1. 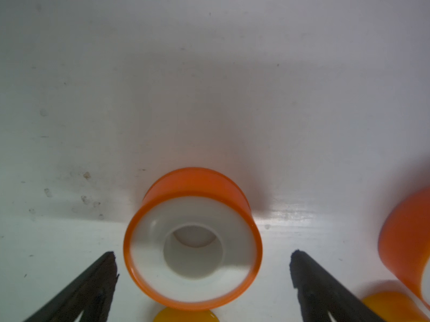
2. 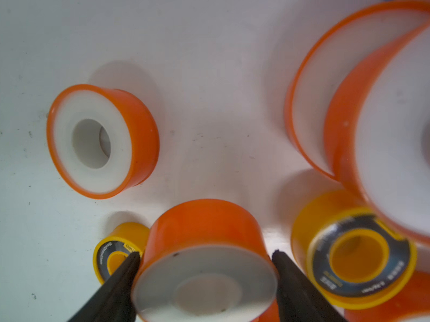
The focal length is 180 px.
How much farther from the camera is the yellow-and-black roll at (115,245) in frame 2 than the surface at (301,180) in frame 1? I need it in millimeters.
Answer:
29
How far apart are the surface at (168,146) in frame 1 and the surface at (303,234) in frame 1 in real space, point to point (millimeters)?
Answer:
100
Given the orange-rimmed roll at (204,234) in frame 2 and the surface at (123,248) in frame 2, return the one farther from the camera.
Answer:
surface at (123,248) in frame 2
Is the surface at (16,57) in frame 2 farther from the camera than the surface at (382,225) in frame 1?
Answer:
yep
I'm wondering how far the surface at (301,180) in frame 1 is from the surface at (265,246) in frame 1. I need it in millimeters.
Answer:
48
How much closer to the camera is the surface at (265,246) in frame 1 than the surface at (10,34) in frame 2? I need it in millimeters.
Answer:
22
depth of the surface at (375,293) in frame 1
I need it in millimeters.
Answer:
135
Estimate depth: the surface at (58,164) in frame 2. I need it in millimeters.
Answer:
125
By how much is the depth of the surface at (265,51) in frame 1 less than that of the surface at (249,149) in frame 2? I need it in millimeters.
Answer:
29
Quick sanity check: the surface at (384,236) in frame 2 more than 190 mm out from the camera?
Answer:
nope
